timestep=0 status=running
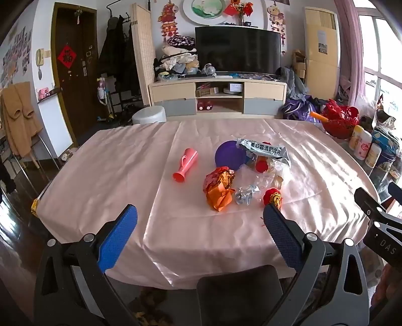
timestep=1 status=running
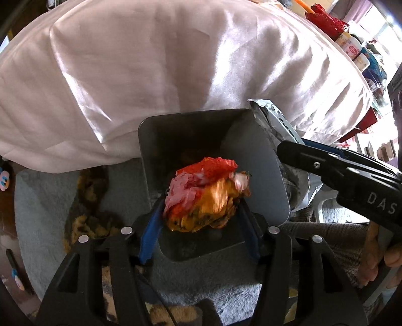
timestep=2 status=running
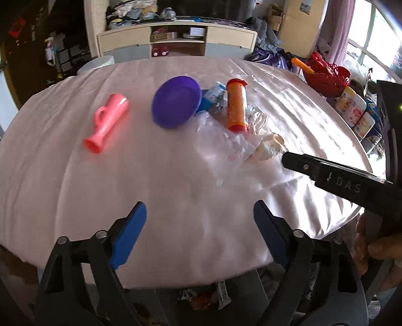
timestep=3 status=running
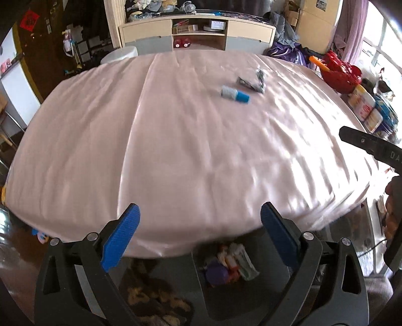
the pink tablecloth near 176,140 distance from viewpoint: 21.0 cm.
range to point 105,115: 23.8 cm.
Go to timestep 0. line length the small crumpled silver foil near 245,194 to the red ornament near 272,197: 5.1 cm.
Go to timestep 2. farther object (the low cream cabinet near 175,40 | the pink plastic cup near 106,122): The low cream cabinet.
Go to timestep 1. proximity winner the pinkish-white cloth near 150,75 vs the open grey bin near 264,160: The pinkish-white cloth.
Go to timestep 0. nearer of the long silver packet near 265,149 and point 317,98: The long silver packet near 265,149.
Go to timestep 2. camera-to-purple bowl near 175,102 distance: 19.0 cm.
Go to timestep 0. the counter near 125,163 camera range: 39.9 cm.
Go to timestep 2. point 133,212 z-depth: 9.0 cm.
